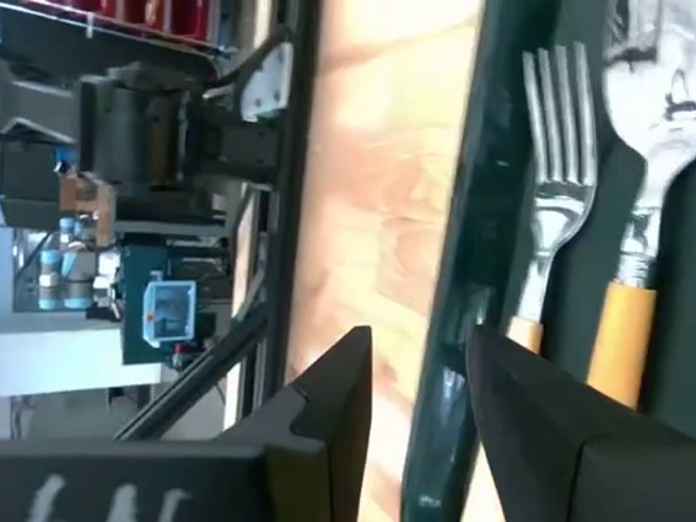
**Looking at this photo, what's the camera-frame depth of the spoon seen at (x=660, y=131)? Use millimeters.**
about 122 mm

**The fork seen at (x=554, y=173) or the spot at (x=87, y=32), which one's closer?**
the fork seen at (x=554, y=173)

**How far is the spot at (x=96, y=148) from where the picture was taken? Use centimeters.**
about 31.9 cm

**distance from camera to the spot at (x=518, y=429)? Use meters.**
about 0.074 m

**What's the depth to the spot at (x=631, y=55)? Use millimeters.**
about 129 mm

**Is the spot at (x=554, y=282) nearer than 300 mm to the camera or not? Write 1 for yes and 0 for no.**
1

